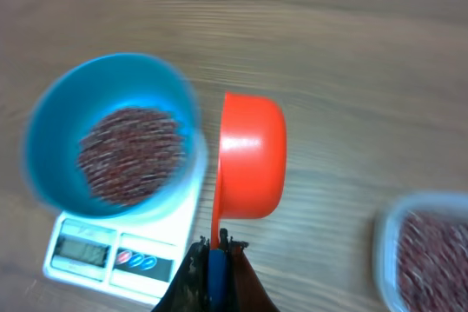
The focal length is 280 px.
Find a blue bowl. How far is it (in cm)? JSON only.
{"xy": [121, 81], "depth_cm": 31.4}
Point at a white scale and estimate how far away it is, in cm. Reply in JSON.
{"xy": [115, 255], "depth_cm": 30.5}
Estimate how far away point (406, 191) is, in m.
0.314
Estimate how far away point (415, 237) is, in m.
0.261
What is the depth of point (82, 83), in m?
0.299
